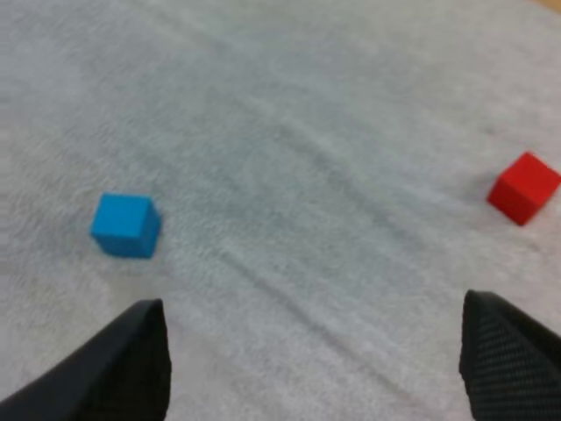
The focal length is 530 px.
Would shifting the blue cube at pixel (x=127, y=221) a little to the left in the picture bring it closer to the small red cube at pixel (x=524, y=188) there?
no
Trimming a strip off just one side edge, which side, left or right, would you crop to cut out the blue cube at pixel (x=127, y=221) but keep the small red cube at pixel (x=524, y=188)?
left
